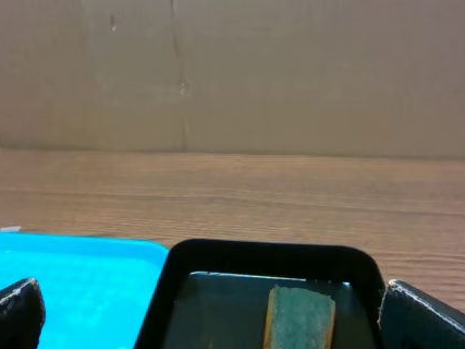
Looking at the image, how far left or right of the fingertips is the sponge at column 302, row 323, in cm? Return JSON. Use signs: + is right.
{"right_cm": 7.0}
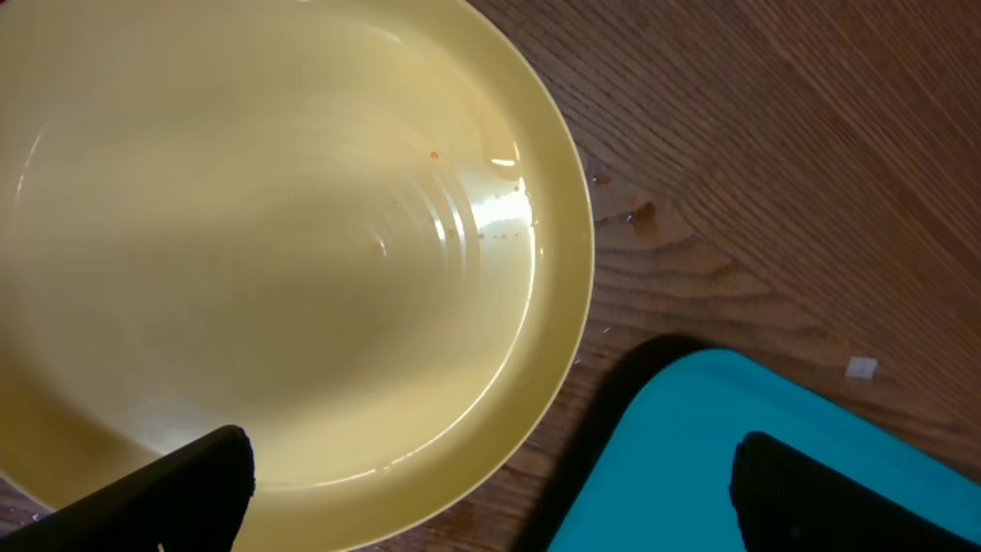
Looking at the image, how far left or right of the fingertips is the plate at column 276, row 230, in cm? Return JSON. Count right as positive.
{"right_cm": -7.2}
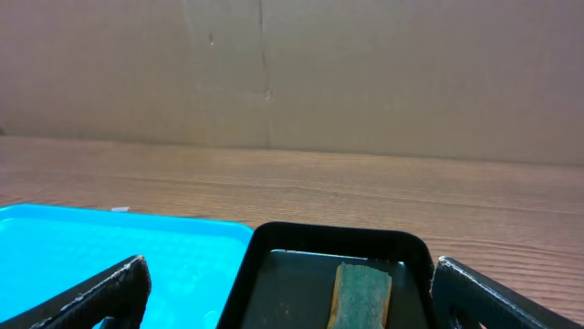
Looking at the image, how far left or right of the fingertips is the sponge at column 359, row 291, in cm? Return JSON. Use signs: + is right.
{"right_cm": 6.5}
